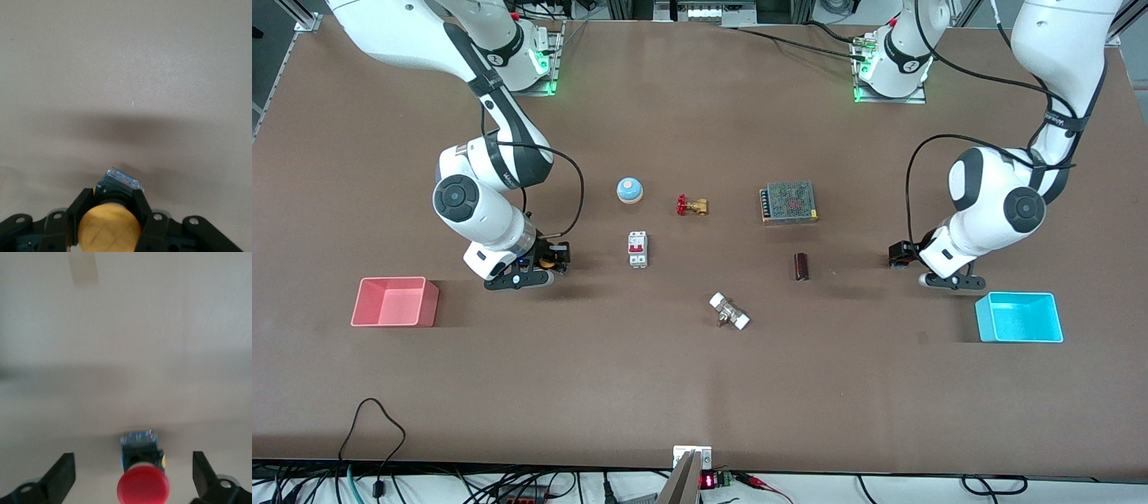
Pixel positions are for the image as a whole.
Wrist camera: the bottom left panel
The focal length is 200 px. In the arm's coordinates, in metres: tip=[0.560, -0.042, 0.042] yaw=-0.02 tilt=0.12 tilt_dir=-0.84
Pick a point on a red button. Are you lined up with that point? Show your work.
Red button: pixel (143, 488)
Going straight down, the gripper lands at: (134, 457)
Gap right in the image ≈ 0.006 m
Gap up in the image ≈ -0.011 m
Image right, in the arm's axes = (cos(yaw), sin(yaw)) = (cos(-0.02), sin(-0.02)) = (1.000, -0.020)
Image up, in the arm's axes = (-sin(yaw), cos(yaw)) = (0.020, 1.000)
Move = gap right × image right + gap up × image up = 0.006 × (1.000, -0.020) + (-0.011) × (0.020, 1.000) = (0.006, -0.011) m
Target = tip + move = (0.560, -0.042) + (0.006, -0.011) = (0.566, -0.053) m
Length of the move = √(0.006² + (-0.011)²) = 0.013 m
Lined up (within 0.02 m)? 0.013 < 0.02, so yes
